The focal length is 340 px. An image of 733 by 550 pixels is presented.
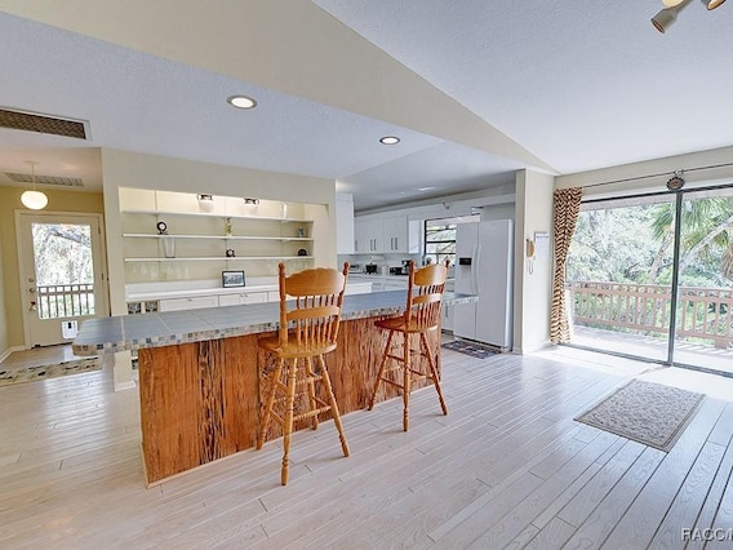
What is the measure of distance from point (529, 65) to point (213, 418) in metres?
3.21

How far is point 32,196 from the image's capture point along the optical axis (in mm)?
3484

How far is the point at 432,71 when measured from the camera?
104 inches

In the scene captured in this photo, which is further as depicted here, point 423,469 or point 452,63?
point 452,63

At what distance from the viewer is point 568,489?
1896 mm

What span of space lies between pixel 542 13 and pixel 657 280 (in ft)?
15.1

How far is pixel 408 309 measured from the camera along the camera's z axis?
8.12ft

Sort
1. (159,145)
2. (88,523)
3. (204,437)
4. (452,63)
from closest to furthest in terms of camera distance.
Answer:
(88,523)
(204,437)
(452,63)
(159,145)

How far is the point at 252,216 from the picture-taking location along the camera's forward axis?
4.45 meters

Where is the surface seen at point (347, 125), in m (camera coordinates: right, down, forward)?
(-0.15, -1.14, 2.63)

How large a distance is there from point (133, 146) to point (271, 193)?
4.66 feet

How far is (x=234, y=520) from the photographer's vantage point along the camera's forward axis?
66.0 inches

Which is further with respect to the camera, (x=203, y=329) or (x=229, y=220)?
(x=229, y=220)

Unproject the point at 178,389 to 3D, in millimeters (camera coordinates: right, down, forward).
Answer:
(-1093, 664, 1983)

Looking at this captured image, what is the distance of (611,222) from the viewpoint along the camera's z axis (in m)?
5.33

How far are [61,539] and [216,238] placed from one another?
3.15 m

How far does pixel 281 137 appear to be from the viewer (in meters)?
2.88

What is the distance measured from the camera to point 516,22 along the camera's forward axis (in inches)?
82.3

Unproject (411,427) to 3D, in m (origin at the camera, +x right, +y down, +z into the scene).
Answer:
(0.33, 1.14, 2.56)

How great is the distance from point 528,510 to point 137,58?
9.89ft

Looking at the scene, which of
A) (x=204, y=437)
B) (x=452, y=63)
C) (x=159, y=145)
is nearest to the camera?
(x=204, y=437)

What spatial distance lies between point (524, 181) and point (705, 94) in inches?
69.6

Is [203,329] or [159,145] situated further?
[159,145]
